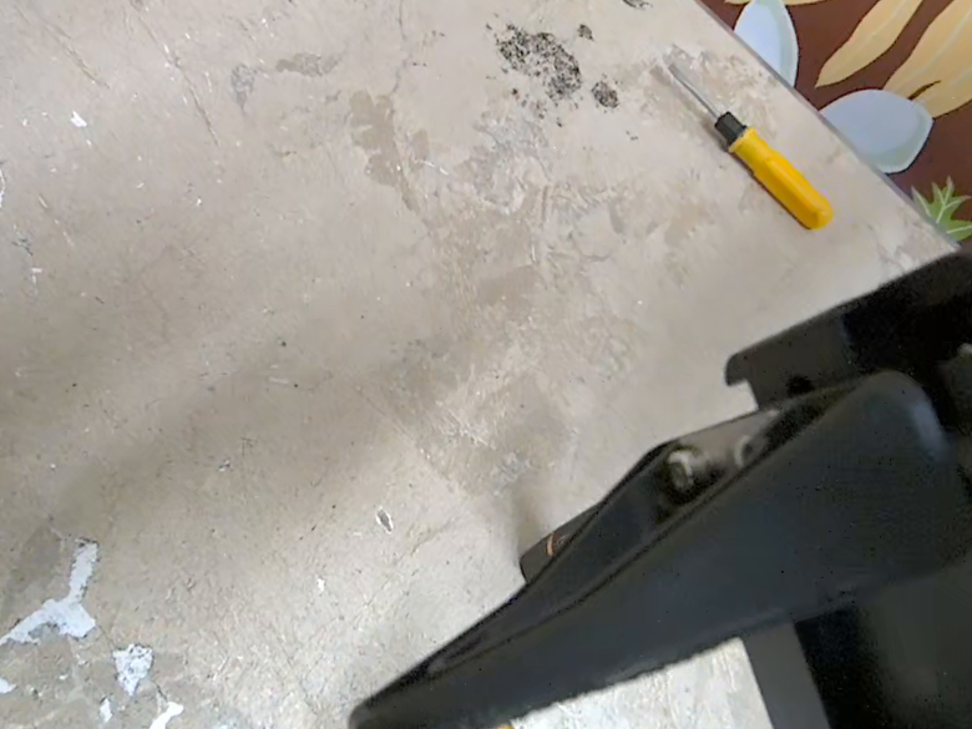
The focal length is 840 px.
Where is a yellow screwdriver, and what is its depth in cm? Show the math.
Pixel: (747, 145)
Endpoints: (667, 65), (825, 224)
Size in the image = √((825 − 667)² + (224 − 65)²) = 224 px
True size ≈ 14.0 cm
Distance from the camera = focal length × true size / size in the image = 840 × 14.0 / 224 = 52.5 cm
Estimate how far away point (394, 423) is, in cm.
37.9
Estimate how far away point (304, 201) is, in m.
0.416
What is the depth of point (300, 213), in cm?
41.2
